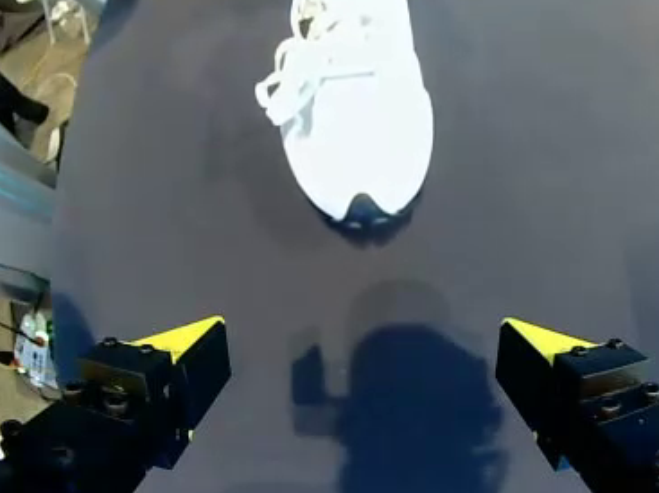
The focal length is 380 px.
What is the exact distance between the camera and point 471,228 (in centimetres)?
24.5

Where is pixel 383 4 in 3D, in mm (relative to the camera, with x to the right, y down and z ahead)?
(31, -148, 196)

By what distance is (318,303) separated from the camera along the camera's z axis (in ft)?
0.84

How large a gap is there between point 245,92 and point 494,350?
0.922 feet

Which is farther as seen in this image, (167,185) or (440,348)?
(167,185)

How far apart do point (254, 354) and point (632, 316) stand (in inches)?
10.88

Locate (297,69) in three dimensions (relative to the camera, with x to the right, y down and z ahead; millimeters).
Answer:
(-20, -98, 193)

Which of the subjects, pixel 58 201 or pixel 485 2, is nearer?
pixel 485 2

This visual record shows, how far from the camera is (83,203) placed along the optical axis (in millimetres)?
313

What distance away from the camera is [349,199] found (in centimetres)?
20.8

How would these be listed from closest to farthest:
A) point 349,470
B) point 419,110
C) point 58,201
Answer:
point 419,110, point 349,470, point 58,201

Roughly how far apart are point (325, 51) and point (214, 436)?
27.5 centimetres

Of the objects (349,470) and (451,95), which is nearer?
(349,470)

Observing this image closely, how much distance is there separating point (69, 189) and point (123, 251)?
11.2 cm

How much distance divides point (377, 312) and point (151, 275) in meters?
0.18

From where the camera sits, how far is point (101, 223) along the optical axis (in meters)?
0.30

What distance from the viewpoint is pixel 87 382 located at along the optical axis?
73 millimetres

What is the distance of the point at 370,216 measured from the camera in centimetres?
21.4

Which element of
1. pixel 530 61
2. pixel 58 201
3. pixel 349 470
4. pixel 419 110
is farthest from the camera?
pixel 58 201

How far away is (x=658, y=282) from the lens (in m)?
0.21

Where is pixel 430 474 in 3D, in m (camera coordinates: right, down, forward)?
(0.063, 0.160, 0.221)

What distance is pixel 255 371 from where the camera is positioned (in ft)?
0.84

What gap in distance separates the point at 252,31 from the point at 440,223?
0.820ft
